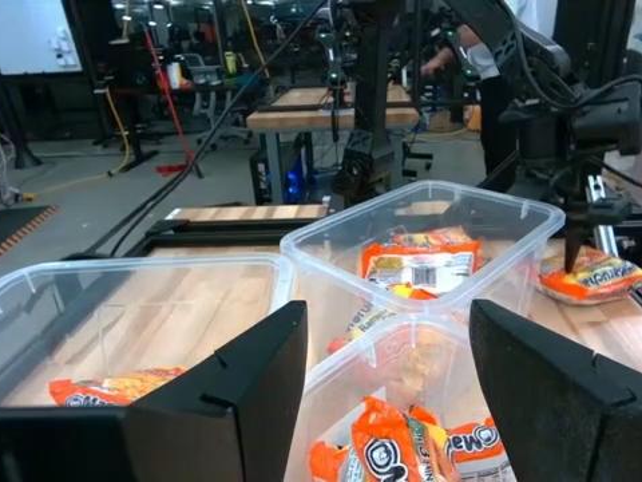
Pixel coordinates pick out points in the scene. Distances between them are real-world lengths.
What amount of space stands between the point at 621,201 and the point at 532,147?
0.119m

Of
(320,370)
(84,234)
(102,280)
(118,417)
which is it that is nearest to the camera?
(118,417)

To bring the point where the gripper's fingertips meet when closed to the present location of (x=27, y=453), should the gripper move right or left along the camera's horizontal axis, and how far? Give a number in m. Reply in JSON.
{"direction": "left", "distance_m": 0.041}

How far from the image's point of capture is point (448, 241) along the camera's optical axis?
54.1cm

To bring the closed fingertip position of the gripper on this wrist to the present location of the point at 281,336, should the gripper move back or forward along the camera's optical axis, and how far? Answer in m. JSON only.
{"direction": "back", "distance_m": 0.025}

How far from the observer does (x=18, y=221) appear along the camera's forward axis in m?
3.360

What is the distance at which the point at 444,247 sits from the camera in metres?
0.498

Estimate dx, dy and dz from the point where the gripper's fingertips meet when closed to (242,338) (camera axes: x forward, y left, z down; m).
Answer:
(-0.025, 0.032, -0.002)

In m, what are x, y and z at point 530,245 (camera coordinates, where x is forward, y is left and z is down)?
(0.383, -0.191, 0.004)

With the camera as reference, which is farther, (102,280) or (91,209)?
(91,209)

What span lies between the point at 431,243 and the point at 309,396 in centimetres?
33.5

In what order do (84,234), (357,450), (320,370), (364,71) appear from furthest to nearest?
(84,234) → (364,71) → (320,370) → (357,450)

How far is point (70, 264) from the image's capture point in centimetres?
42.9

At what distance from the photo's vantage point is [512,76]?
50.1cm

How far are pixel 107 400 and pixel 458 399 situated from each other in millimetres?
273

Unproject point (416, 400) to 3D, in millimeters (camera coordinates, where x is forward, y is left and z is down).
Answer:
(317, -72, 119)

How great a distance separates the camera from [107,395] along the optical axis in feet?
1.133

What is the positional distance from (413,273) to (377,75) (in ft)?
0.988

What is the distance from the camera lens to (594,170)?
0.506 meters

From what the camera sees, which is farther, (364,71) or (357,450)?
(364,71)

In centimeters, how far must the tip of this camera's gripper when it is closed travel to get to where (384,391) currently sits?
21.8

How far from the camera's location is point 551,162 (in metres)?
0.508

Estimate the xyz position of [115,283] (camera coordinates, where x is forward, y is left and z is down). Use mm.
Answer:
(434, 200, 41)

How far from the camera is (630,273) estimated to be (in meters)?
0.517

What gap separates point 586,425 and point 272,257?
1.186 ft

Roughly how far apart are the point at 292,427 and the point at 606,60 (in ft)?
2.421
